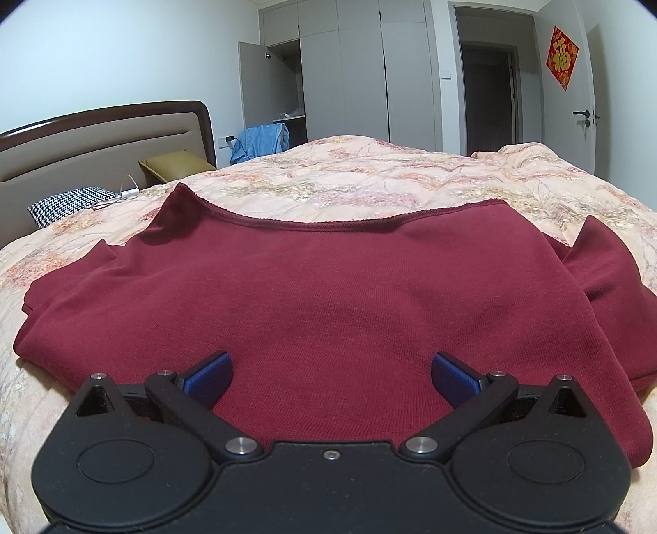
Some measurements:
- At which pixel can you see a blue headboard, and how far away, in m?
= No blue headboard in this image
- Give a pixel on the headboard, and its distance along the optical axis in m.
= (102,139), 1.20 m
